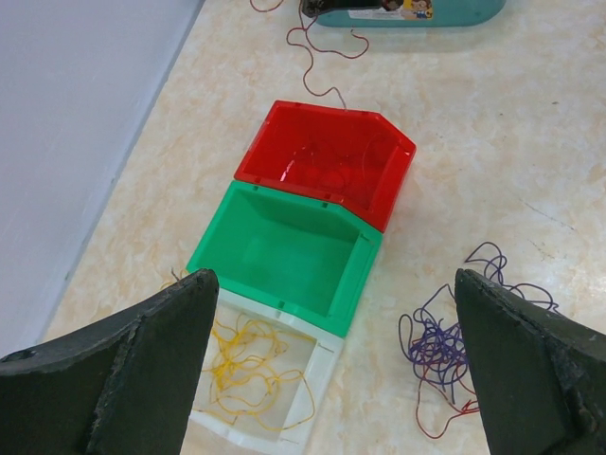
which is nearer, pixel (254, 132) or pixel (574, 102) pixel (574, 102)
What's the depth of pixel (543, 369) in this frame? 8 cm
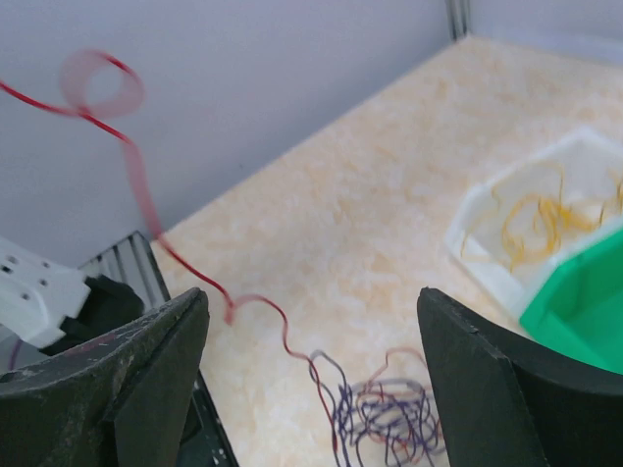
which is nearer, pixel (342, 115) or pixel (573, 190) pixel (573, 190)
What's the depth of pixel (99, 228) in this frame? 70 cm
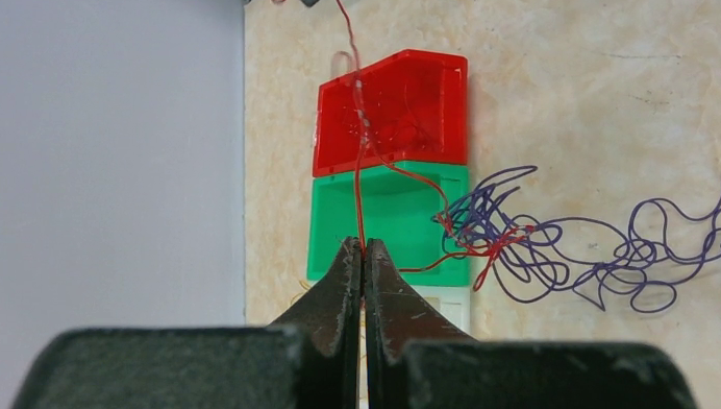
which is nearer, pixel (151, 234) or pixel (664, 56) pixel (664, 56)
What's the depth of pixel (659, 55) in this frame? 37 cm
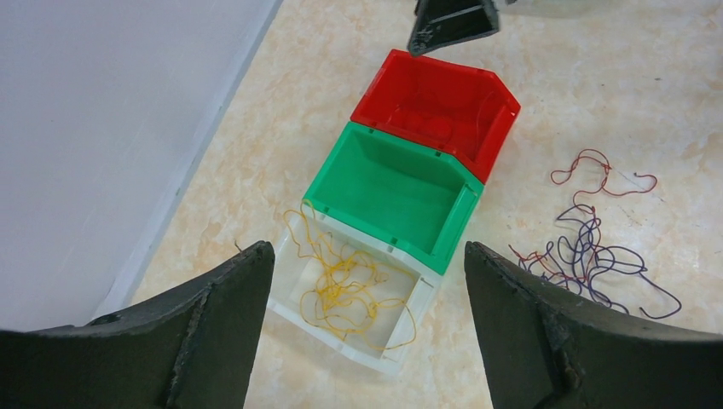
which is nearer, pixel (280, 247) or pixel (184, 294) pixel (184, 294)
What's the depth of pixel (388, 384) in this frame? 42 cm
